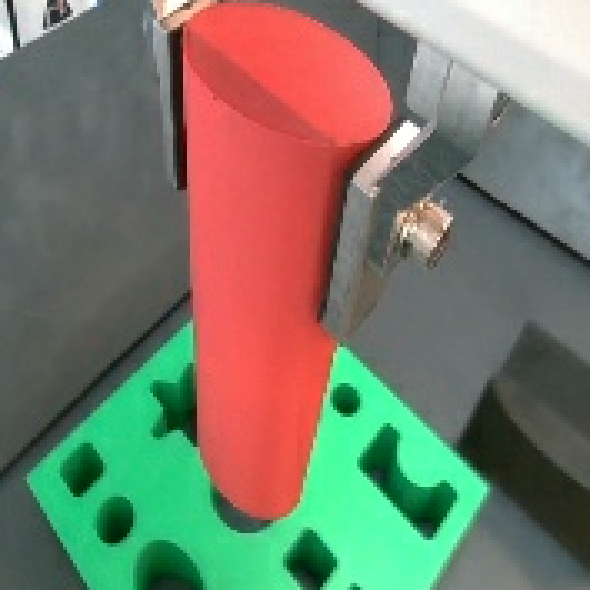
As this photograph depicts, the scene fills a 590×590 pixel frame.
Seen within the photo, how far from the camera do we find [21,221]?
39.7cm

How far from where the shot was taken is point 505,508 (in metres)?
0.415

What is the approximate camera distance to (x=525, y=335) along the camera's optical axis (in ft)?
1.524

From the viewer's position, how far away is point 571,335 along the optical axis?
511 mm

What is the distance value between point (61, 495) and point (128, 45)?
29.8 cm

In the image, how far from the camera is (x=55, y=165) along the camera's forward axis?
41.5 centimetres

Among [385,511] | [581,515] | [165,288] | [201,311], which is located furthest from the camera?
[165,288]

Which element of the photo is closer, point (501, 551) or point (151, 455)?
point (151, 455)

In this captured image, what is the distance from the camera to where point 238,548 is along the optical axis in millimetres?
328

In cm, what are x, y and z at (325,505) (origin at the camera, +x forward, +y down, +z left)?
(35.0, 10.6, -2.0)

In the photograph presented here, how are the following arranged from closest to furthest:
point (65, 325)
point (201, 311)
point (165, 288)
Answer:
point (201, 311)
point (65, 325)
point (165, 288)

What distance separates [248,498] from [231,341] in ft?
0.236

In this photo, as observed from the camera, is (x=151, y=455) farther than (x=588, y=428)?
No

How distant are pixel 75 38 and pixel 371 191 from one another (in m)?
0.399

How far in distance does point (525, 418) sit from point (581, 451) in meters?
0.054

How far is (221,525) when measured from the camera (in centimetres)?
33.5

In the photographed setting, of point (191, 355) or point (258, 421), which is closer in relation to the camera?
point (258, 421)

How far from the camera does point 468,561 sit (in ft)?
1.282

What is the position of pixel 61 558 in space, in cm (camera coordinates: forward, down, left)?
(35.9, 14.6, 17.1)

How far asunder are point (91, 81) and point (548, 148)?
444mm

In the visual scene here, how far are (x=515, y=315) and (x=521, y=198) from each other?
115mm

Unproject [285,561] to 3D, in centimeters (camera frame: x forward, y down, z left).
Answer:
(32.9, 12.8, 0.6)

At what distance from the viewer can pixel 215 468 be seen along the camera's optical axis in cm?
20.9
